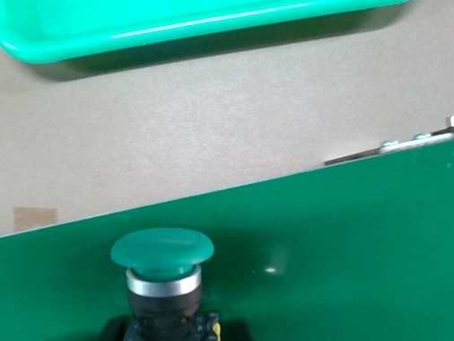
Carrying the green-capped button to the green tray @ 40,30 means a horizontal move to the left in the frame.
Sliding the green tray @ 40,30 over to the green-capped button would move it in the image in this vertical direction: down.
versus the green-capped button, the green tray @ 40,30 in camera depth: farther
